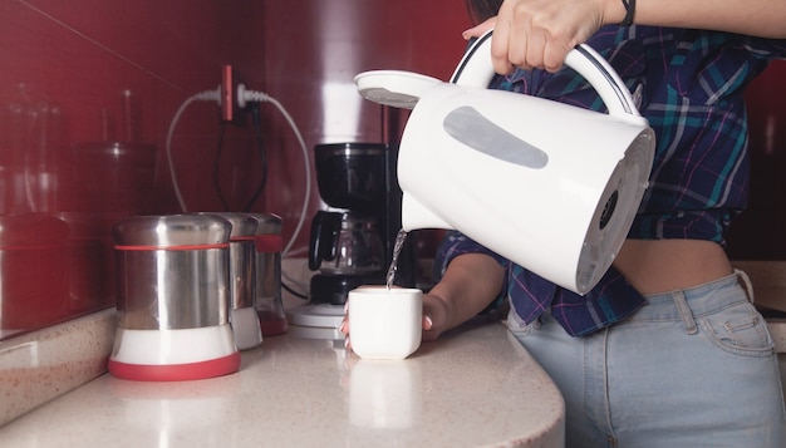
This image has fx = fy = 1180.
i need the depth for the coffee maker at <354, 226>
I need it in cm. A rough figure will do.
172 centimeters
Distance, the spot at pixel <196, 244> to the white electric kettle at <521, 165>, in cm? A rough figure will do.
34 centimeters
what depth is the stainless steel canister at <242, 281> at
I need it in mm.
1339 millimeters
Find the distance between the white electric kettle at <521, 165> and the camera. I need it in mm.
1080 millimeters
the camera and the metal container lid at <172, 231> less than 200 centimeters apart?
yes
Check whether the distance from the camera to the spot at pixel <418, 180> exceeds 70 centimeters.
yes
